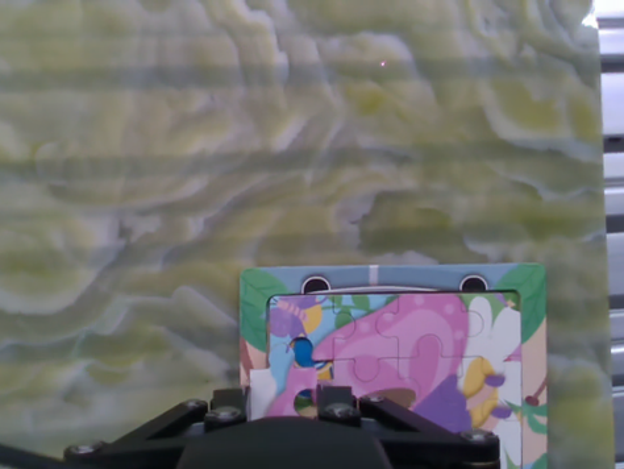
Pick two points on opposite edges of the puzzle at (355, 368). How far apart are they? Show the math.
Physical span ~ 14.6 cm
Edges: (242, 368), (545, 368)
Apparent span = 545 - 242 = 303 px
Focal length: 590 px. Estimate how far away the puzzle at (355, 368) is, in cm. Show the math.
Depth = focal length * physical span / apparent span = 590 * 14.6 / 303 = 28.4 cm
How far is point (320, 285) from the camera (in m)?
0.28
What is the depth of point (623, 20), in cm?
30.1
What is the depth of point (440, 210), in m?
0.29
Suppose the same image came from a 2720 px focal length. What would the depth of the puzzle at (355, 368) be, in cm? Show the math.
Depth = focal length * physical span / apparent span = 2720 * 14.6 / 303 = 131.1 cm
